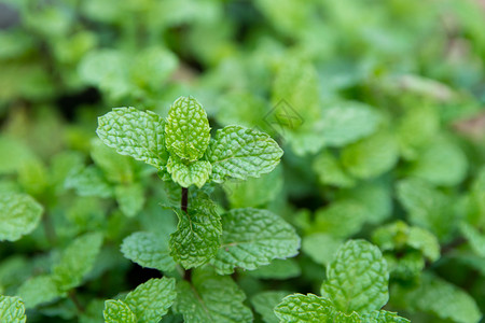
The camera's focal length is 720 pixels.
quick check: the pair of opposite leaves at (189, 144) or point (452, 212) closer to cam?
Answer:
the pair of opposite leaves at (189, 144)
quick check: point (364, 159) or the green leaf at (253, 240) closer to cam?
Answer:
the green leaf at (253, 240)
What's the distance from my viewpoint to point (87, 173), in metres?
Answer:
0.275m
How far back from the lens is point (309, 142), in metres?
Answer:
0.298m
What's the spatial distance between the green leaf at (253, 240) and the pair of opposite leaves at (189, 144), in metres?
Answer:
0.042m
